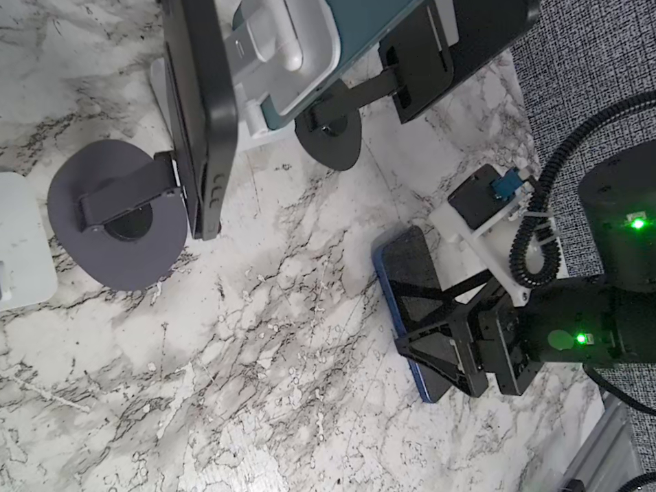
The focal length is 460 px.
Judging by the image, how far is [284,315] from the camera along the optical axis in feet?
1.123

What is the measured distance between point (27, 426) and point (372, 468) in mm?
271

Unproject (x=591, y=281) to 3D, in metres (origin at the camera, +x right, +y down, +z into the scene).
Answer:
(0.173, 0.027, 0.358)

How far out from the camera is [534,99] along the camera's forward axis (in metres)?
0.769

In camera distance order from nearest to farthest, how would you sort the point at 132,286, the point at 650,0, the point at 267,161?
the point at 132,286, the point at 267,161, the point at 650,0

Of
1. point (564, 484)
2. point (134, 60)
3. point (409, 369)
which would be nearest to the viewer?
point (134, 60)

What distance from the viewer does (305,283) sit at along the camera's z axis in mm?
364

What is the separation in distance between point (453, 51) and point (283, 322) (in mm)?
198

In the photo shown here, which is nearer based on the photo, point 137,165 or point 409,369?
point 137,165

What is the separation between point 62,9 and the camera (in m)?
0.270

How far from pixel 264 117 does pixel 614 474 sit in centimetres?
69.7

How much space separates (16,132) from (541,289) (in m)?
0.359

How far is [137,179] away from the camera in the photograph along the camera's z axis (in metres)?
0.225

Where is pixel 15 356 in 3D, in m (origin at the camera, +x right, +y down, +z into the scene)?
(-0.161, 0.052, 0.207)

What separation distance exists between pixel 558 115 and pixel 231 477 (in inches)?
26.45

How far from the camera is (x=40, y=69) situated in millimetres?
252

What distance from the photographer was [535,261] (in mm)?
379

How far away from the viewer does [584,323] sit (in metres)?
0.342

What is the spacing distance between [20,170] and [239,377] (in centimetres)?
17.8

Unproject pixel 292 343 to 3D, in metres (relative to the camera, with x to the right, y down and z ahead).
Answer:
(-0.027, 0.069, 0.342)

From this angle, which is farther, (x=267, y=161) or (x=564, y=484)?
(x=564, y=484)

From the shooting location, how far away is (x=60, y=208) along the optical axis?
0.790 feet

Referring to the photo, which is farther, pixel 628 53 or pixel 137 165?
pixel 628 53
